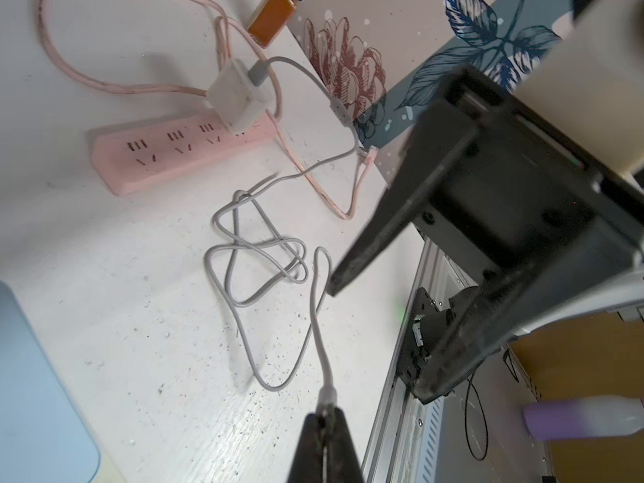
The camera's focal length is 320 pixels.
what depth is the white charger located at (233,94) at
approximately 35.0 cm
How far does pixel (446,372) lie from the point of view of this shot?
approximately 11.1 cm
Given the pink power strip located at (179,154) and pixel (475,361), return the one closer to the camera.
pixel (475,361)
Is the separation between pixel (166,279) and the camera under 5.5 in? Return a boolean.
false
